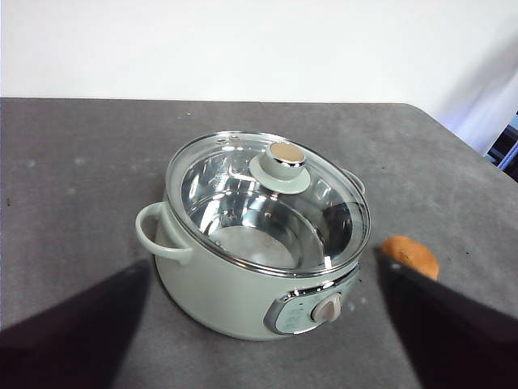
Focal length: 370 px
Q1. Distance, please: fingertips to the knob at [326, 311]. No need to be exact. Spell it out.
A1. twenty-seven centimetres

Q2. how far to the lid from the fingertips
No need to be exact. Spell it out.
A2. forty centimetres

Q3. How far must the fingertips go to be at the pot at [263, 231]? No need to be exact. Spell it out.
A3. forty-two centimetres

